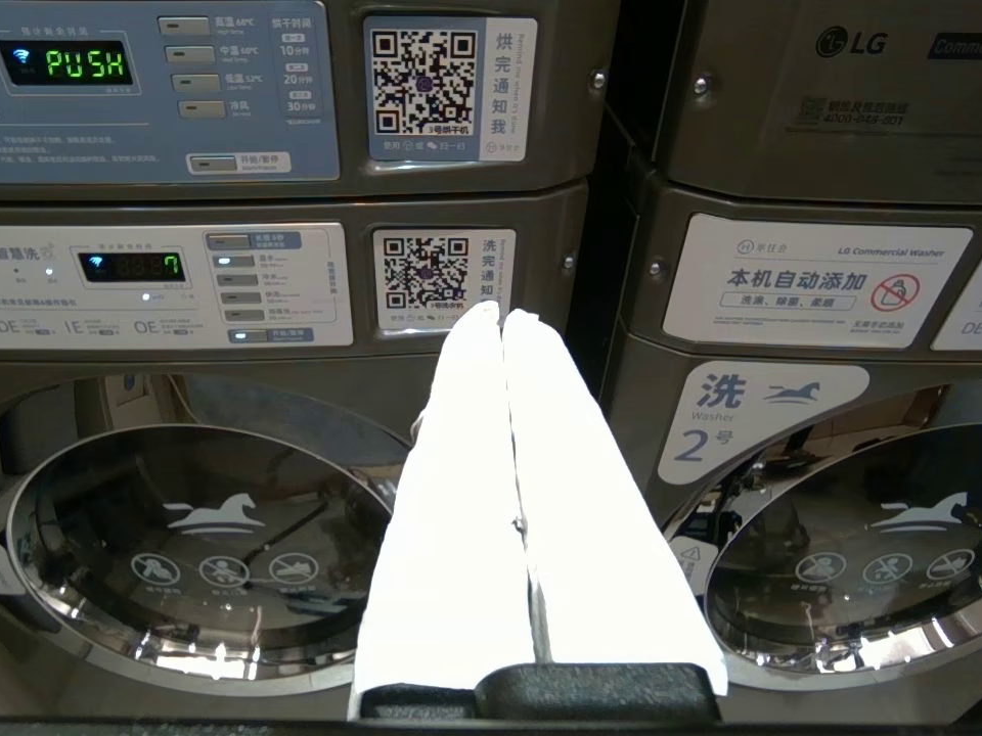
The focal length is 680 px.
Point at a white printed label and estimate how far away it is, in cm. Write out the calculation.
Position in the image: (782, 282)
Edge pixels: (676, 277), (940, 290)
Size in the image = √((940 − 676)² + (290 − 277)²) = 264 px
Actual size ≈ 19.2 cm
Distance from the camera = focal length × actual size / size in the image = 680 × 19.2 / 264 = 49.5 cm
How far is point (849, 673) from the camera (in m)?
0.873
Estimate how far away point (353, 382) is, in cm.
55.2
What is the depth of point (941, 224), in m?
0.458
